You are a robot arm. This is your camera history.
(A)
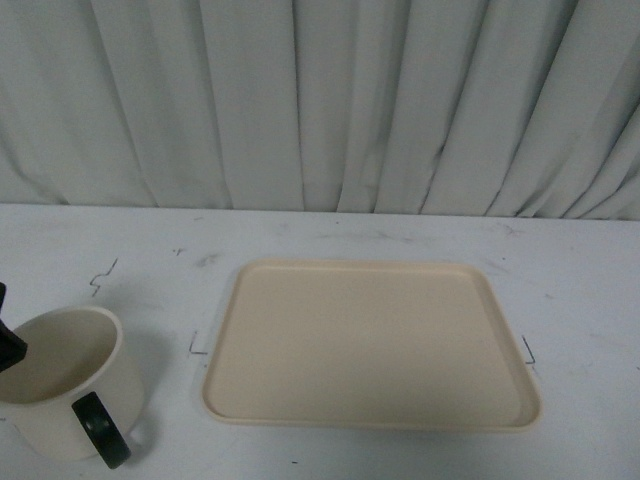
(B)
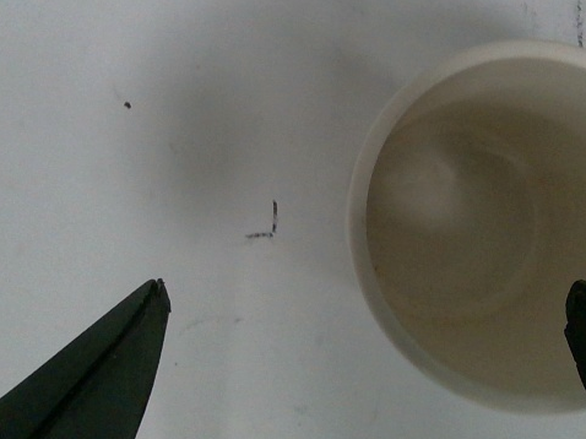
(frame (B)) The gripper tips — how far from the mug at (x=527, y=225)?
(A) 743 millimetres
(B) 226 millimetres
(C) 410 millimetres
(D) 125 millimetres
D
